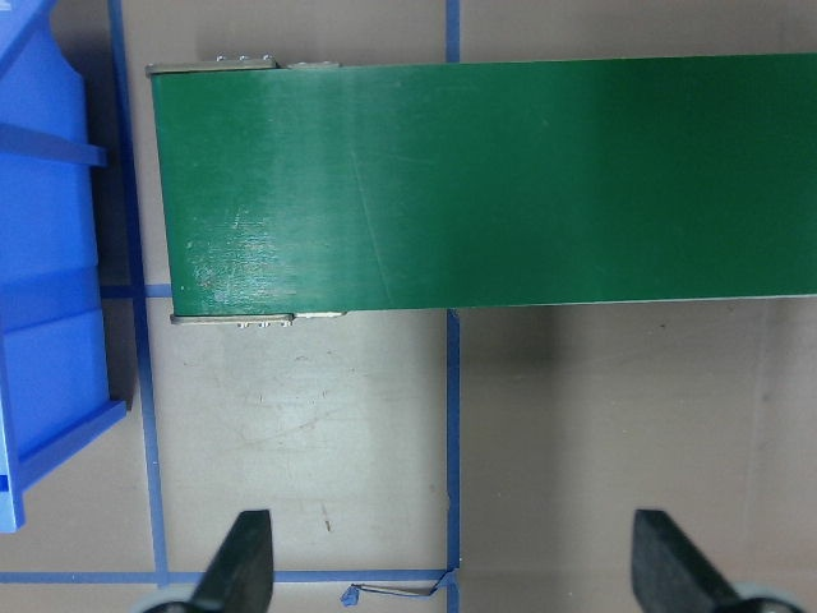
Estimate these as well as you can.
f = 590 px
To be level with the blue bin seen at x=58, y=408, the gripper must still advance 9in.
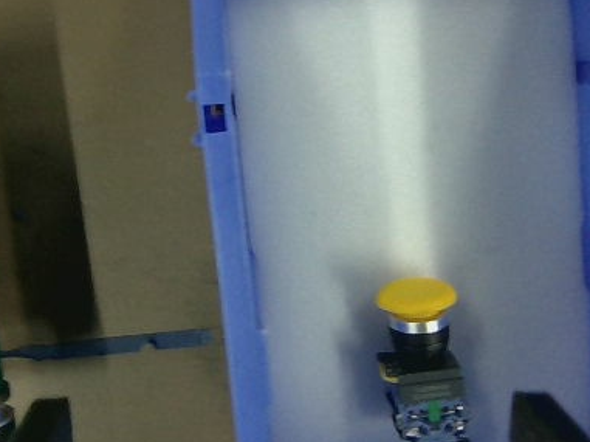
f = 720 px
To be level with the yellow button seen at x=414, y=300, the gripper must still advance 8in.
